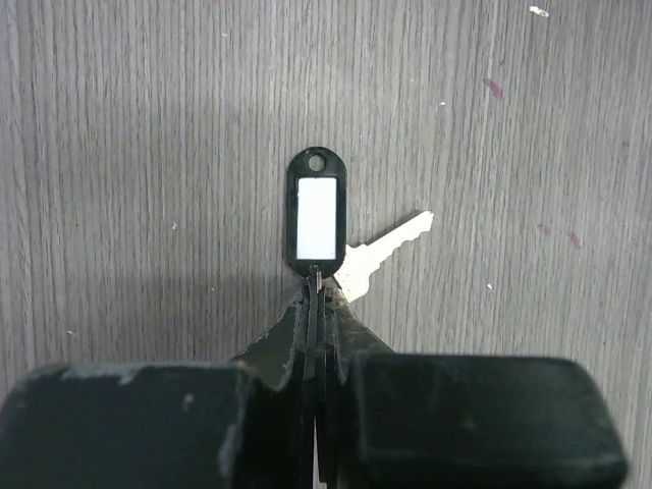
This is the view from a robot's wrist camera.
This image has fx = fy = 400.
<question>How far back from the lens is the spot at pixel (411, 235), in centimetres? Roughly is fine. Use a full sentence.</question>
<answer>From where the picture was taken, the spot at pixel (411, 235) is about 16 centimetres away.</answer>
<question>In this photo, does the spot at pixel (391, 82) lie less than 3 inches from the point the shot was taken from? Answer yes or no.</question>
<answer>no</answer>
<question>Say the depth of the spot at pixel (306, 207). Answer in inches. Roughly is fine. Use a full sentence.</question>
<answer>The camera is separated from the spot at pixel (306, 207) by 6 inches.</answer>
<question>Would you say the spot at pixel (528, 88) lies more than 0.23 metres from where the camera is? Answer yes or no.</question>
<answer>no</answer>
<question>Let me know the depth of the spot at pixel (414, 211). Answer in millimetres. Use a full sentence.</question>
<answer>In camera coordinates, the spot at pixel (414, 211) has a depth of 157 millimetres.</answer>
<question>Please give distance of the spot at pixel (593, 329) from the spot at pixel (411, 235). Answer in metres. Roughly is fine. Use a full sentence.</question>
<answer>The actual distance between the spot at pixel (593, 329) and the spot at pixel (411, 235) is close to 0.10 metres.</answer>
